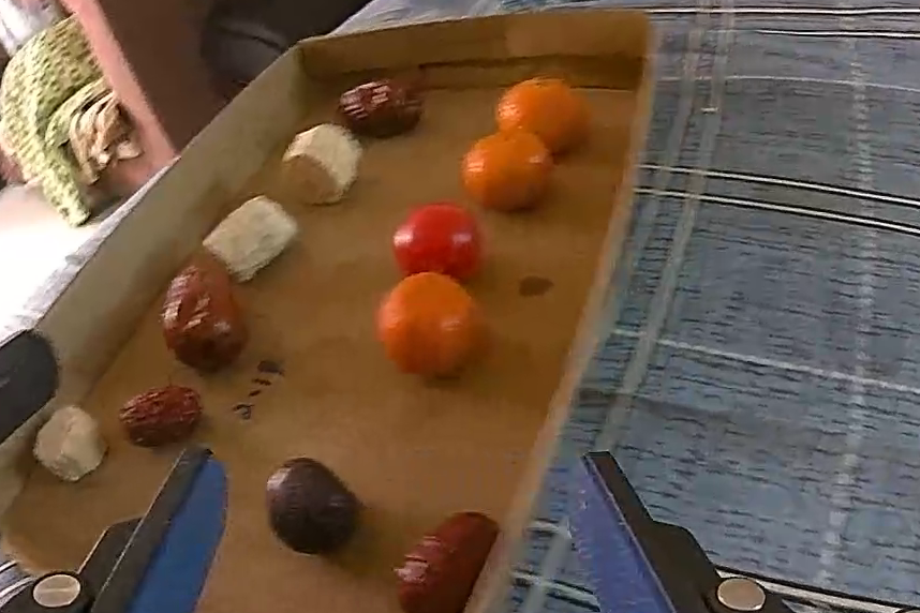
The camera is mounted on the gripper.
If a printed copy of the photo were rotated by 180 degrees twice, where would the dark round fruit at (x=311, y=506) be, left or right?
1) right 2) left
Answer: 2)
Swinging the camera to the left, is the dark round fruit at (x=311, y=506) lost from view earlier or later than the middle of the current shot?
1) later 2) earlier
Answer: 1)
